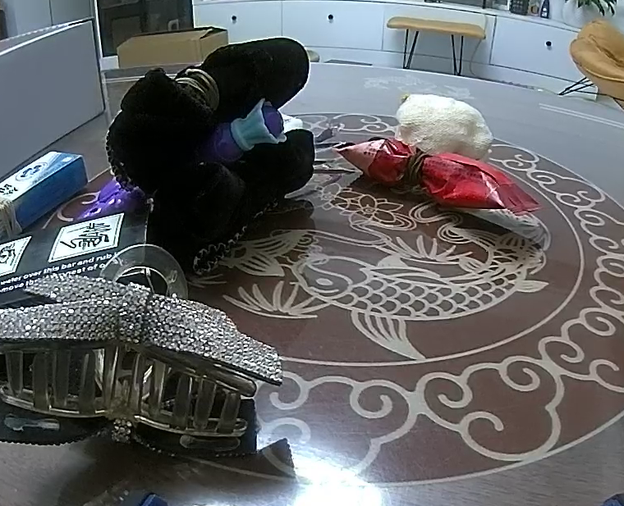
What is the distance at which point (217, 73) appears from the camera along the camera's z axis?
0.217 m

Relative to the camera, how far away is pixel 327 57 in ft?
8.919

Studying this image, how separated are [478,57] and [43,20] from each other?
3.436 meters

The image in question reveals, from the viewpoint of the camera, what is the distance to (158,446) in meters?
0.142

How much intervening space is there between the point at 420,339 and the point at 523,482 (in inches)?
2.71

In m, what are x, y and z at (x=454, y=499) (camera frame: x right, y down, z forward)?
(0.040, 0.070, 0.128)

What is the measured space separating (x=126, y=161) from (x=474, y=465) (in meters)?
0.178

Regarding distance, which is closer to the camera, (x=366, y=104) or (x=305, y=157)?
(x=305, y=157)

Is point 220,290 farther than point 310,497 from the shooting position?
Yes

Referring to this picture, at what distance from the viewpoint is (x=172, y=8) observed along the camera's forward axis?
2.880m

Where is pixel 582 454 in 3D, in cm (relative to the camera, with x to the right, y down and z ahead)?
(8.7, 6.3, 13.6)

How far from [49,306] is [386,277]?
14.1cm

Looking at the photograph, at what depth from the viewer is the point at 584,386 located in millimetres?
160

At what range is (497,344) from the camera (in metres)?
0.181

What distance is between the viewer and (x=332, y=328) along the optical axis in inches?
7.56

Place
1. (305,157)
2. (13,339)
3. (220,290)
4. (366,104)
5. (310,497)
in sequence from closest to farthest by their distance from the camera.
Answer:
(13,339) → (310,497) → (220,290) → (305,157) → (366,104)

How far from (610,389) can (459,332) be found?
63mm

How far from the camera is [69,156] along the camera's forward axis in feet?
1.021

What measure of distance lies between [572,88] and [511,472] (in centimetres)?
254.6

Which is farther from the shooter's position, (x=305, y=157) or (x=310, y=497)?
(x=305, y=157)

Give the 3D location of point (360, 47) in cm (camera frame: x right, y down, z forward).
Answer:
(23.4, -114.5, 261.7)

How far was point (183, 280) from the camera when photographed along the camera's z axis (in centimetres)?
18.2

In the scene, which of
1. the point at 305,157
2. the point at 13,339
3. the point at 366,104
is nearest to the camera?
the point at 13,339
